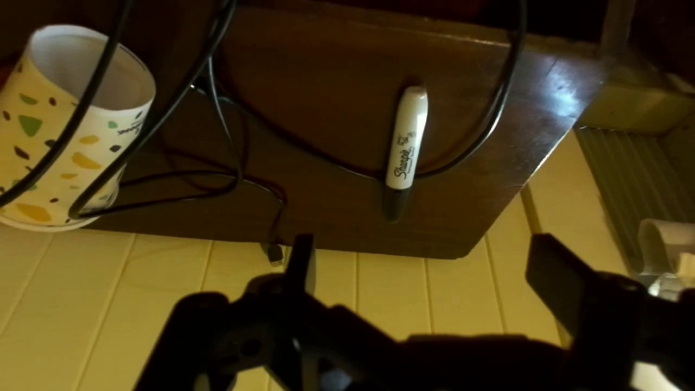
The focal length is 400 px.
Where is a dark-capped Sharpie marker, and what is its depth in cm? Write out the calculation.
Position in the image: (404, 142)
Edge pixels: (389, 150), (418, 156)
Size in pixels = sqrt((418 - 389)**2 + (156 - 150)**2) = 30 px
Real size ~ 2.2 cm
Distance from the camera = focal length * real size / size in pixels = 400 * 2.2 / 30 = 29.3 cm
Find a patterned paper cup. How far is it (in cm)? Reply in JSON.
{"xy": [98, 149], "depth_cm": 22.5}
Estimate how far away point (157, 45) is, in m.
0.240
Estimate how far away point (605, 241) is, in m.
0.570
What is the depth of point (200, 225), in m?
0.406
